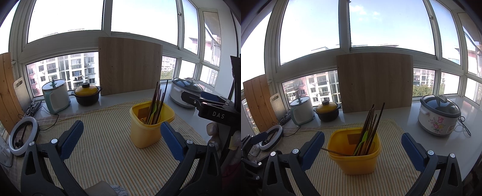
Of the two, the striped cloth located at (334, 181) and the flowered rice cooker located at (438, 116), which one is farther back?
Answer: the flowered rice cooker
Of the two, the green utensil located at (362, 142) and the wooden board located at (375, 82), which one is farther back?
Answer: the wooden board
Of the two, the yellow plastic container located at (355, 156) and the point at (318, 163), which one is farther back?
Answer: the point at (318, 163)
